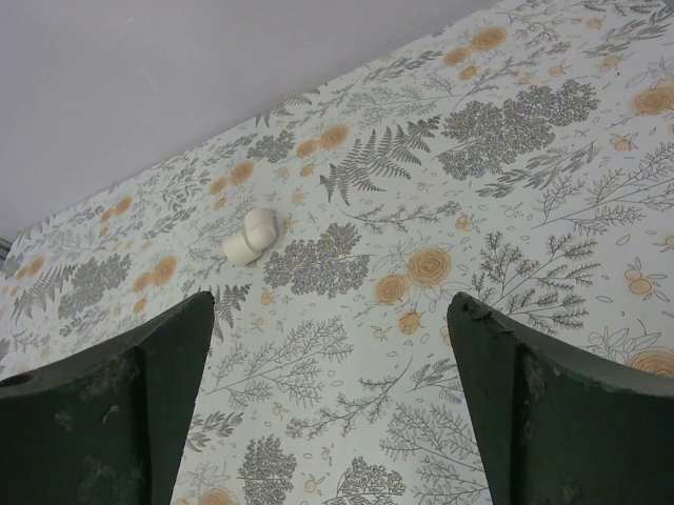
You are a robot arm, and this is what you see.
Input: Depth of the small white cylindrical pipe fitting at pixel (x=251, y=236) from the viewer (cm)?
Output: Roughly 46 cm.
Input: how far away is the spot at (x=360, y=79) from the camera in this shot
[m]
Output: 0.56 m, roughly.
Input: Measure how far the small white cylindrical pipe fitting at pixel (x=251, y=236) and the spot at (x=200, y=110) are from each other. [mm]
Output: approx 295 mm
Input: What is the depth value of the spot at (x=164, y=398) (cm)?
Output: Approximately 11 cm.
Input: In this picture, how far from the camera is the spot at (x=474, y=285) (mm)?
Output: Depth: 347 mm.
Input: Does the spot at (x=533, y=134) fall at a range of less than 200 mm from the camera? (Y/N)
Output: N
